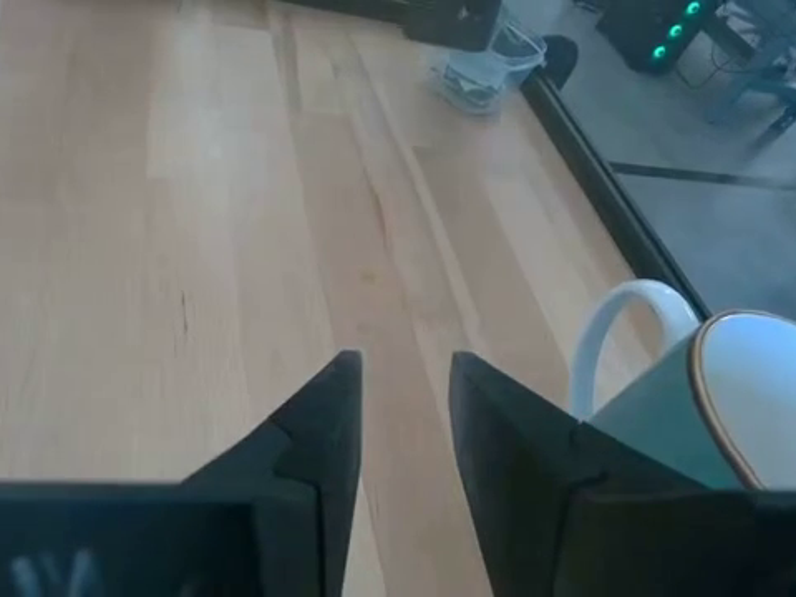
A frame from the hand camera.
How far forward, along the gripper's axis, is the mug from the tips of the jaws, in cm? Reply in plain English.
Projected onto the approach axis, the distance from the fingertips to the mug comes to 5.2 centimetres.
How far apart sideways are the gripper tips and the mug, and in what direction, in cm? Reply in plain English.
Compared with the fingertips, the mug sits off to the side by 11.9 centimetres to the right.
